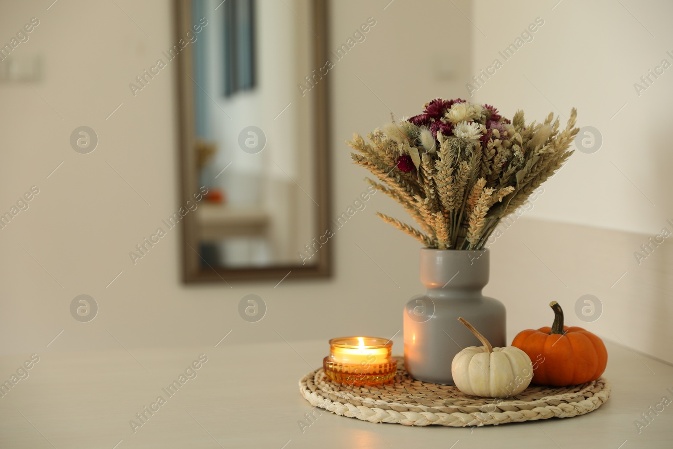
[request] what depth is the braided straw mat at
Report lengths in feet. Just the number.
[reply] 3.7
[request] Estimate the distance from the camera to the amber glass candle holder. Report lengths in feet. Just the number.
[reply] 4.0
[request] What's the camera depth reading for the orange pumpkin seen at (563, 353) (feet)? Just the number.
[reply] 3.9
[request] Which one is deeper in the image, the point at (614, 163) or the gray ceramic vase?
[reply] point at (614, 163)
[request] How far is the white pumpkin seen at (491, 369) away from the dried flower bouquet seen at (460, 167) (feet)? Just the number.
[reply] 0.8
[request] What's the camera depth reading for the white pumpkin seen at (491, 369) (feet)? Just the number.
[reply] 3.7
